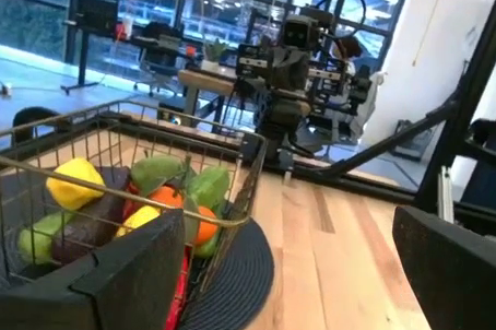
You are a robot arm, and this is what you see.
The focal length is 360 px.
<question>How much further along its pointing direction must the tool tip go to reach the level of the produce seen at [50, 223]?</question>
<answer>19.4 centimetres.</answer>
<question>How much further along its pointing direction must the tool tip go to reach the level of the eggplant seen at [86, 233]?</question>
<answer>18.2 centimetres.</answer>
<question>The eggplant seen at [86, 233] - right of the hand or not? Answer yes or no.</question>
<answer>No.</answer>
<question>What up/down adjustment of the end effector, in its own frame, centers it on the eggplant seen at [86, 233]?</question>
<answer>11.5 centimetres down.</answer>
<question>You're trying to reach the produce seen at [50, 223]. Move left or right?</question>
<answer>Left.</answer>
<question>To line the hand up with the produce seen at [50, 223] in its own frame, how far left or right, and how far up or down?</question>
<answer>20.5 centimetres left, then 11.2 centimetres down.</answer>
